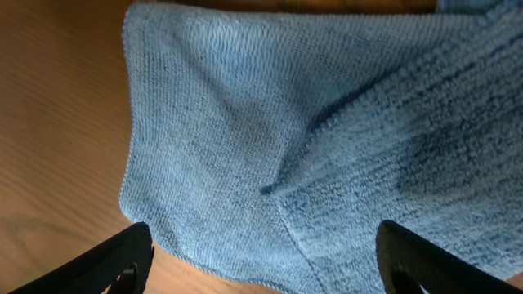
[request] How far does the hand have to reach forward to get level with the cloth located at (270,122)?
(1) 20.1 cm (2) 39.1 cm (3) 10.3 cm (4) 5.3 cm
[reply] 4
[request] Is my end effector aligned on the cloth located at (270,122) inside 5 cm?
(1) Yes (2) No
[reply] 1
